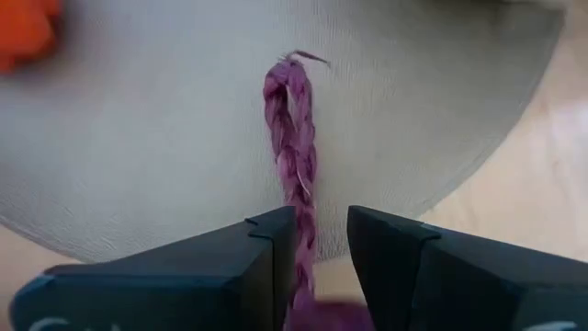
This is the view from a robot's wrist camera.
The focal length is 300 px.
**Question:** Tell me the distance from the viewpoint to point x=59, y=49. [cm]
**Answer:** Roughly 15.4 centimeters

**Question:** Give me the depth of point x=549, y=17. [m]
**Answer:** Roughly 0.154 meters

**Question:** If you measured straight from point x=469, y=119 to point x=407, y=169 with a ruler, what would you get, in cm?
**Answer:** Roughly 4.0 centimeters

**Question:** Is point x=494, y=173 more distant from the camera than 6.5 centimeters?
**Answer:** Yes

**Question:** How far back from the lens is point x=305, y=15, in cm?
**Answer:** Roughly 15.5 centimeters

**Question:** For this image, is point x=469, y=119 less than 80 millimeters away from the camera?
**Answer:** No

